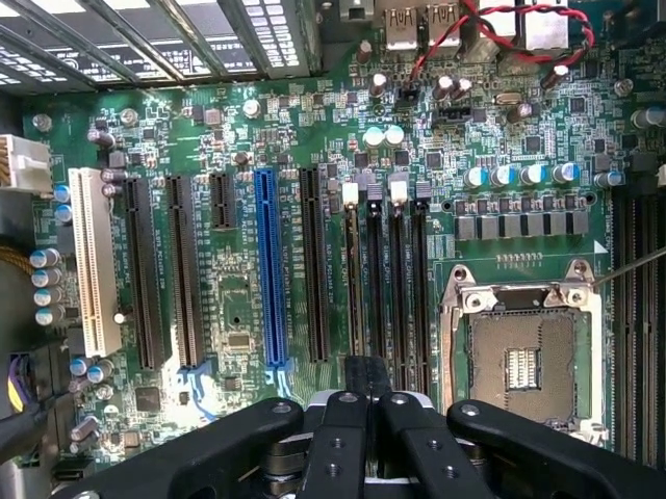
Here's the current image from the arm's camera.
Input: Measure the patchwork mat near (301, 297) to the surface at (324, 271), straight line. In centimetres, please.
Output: I don't see any patchwork mat in this image.
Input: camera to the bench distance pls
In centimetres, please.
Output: This photo doesn't show any bench.
